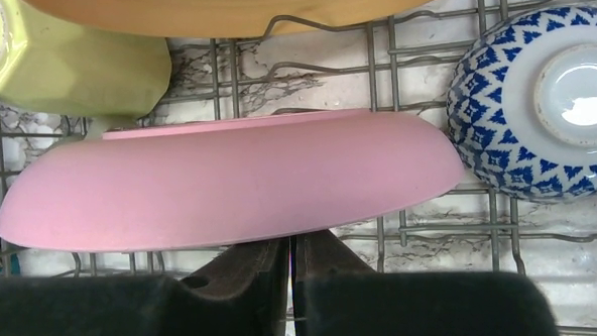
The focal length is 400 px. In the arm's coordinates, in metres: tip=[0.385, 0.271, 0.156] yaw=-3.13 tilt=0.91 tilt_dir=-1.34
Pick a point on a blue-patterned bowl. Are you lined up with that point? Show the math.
Blue-patterned bowl: pixel (539, 96)
Where the gripper would land if lowered straight down: (294, 207)
Gap right in the picture ≈ 0.101 m
Gap up in the picture ≈ 0.047 m
Picture right, in the arm's axes = (cos(yaw), sin(yaw)) = (cos(-3.13), sin(-3.13)) = (-1.000, -0.012)
Picture up, in the arm's axes = (-sin(yaw), cos(yaw)) = (0.012, -1.000)
Move = gap right * picture right + gap up * picture up = 0.101 * (-1.000, -0.012) + 0.047 * (0.012, -1.000) = (-0.100, -0.048) m
Target = tip + move = (0.385, 0.271) + (-0.100, -0.048) = (0.285, 0.223) m
Distance to move = sqrt((-0.100)^2 + (-0.048)^2) = 0.111 m
Lined up (within 0.02 m)? 0.111 >= 0.02, so no
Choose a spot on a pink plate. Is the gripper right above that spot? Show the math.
Pink plate: pixel (244, 180)
Where the gripper would land if lowered straight down: (294, 207)
Gap right in the picture ≈ 0.003 m
Gap up in the picture ≈ 0.013 m
Picture right, in the arm's axes = (cos(yaw), sin(yaw)) = (cos(-3.13), sin(-3.13)) = (-1.000, -0.012)
Picture up, in the arm's axes = (-sin(yaw), cos(yaw)) = (0.012, -1.000)
Move = gap right * picture right + gap up * picture up = 0.003 * (-1.000, -0.012) + 0.013 * (0.012, -1.000) = (-0.003, -0.013) m
Target = tip + move = (0.385, 0.271) + (-0.003, -0.013) = (0.382, 0.258) m
Distance to move = sqrt((-0.003)^2 + (-0.013)^2) = 0.013 m
Lined up (within 0.02 m)? 0.013 < 0.02, so yes
